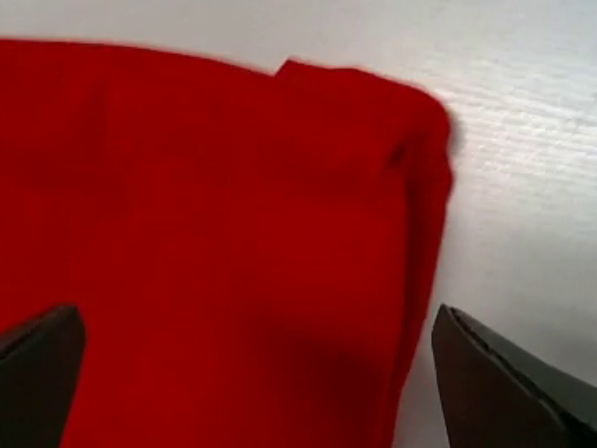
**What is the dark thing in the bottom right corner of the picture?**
A black gripper finger.

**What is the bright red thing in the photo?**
It looks like a piece of red fabric with a folded edge.

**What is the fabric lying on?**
The fabric is lying on a pale, whitish surface.

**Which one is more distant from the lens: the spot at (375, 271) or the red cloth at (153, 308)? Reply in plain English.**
The red cloth at (153, 308) is farther.

